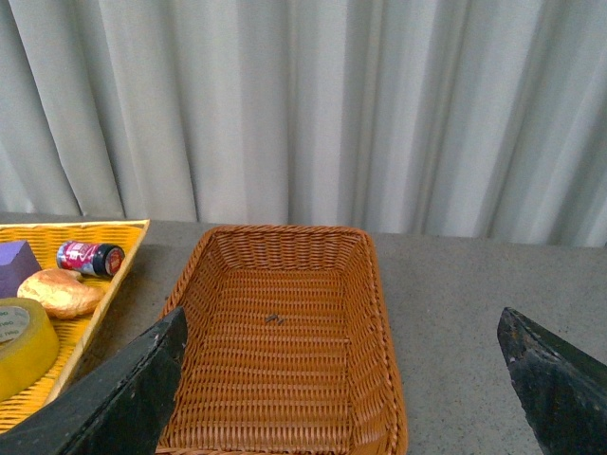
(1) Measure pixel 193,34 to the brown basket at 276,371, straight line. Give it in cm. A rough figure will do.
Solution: 49cm.
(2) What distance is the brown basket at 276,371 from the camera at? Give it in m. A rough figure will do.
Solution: 0.41m.
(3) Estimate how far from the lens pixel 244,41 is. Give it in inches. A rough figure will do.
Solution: 21in.
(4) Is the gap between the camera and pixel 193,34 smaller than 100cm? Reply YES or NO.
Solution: YES.
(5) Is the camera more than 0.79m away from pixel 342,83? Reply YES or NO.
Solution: NO.
